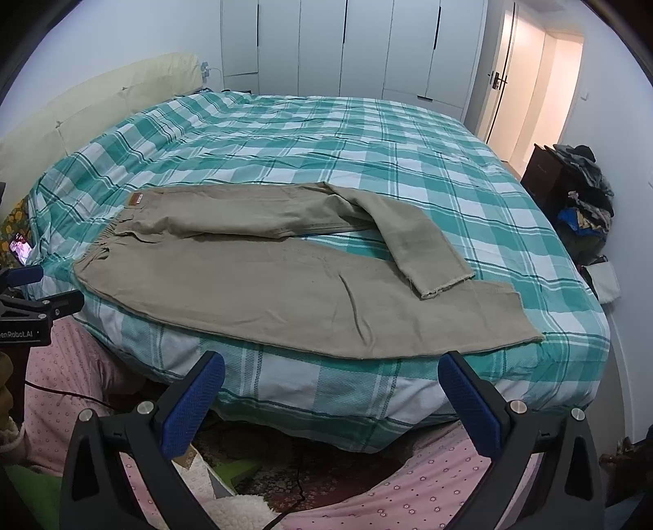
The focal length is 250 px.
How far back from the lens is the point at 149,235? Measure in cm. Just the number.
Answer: 45.7
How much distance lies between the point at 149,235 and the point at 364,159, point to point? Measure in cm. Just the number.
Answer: 62.8
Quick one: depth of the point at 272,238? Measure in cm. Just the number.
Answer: 46.0
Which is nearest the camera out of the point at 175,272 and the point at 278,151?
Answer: point at 175,272
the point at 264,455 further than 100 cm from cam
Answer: no
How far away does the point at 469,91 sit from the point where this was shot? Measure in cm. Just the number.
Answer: 155.8
